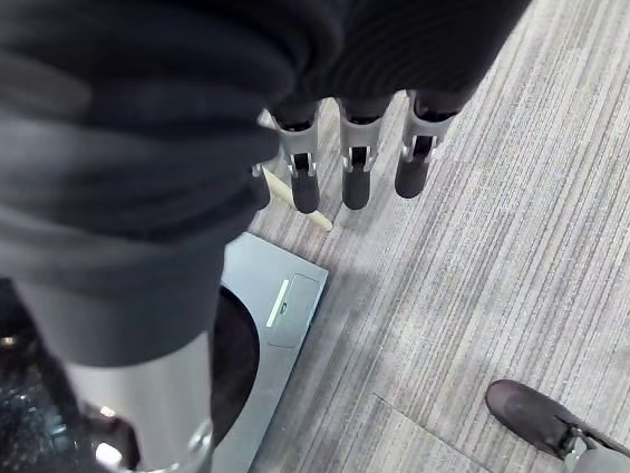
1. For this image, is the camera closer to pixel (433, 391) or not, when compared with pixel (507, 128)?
yes
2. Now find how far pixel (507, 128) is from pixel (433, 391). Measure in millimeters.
452
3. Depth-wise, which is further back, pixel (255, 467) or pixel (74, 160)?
pixel (255, 467)
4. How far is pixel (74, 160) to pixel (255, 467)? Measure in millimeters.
731
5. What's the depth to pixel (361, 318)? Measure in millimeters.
624
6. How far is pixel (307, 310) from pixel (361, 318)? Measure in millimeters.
100
